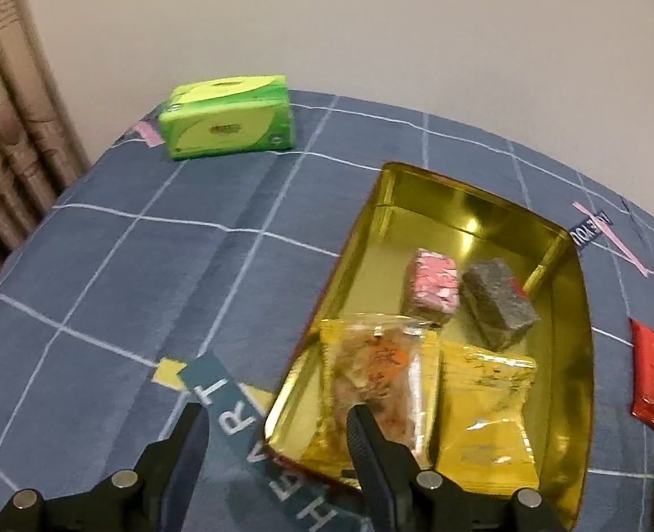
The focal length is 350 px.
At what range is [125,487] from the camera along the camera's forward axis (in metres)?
0.06

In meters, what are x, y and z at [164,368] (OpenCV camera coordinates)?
(-0.102, 0.063, 0.197)

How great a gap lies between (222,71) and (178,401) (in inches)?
19.48

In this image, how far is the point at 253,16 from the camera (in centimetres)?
40.4

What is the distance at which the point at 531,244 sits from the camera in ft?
0.90

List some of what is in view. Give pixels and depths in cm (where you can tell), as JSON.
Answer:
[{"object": "red packet", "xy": [652, 379]}, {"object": "yellow packet", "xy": [489, 413], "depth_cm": 17.6}, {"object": "gold tin", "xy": [573, 379], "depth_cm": 18.5}, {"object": "pink wrapped block", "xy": [435, 281], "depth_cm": 22.9}, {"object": "orange label", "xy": [374, 379], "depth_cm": 16.3}, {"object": "green tissue pack", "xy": [228, 116], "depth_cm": 31.9}]

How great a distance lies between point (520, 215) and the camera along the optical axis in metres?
0.26

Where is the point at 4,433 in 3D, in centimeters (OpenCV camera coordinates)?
(-22.5, 11.1, 14.8)

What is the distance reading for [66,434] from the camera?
0.16 m

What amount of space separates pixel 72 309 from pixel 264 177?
0.21 meters

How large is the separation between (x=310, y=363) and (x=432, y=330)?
0.08m

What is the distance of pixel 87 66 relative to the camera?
1.597 ft

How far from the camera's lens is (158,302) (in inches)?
9.04

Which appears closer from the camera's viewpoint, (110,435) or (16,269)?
(110,435)

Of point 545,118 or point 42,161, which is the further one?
point 42,161

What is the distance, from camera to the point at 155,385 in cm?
18.9

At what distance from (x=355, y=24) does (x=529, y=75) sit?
23.9 centimetres

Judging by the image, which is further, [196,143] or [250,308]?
[196,143]
